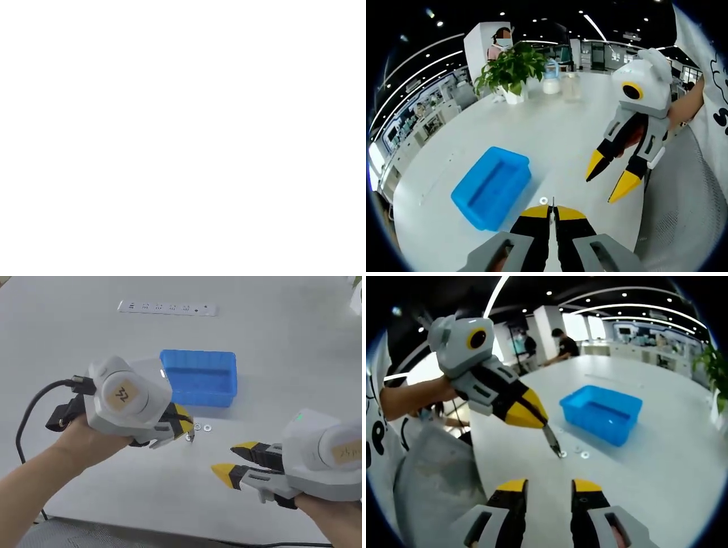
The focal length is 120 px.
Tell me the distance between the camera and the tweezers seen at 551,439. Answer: 17.1 centimetres.
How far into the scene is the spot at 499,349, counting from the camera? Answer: 292.7 centimetres.
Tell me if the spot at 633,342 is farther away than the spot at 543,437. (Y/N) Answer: Y.
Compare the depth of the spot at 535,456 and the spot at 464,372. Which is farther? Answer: The spot at 535,456.
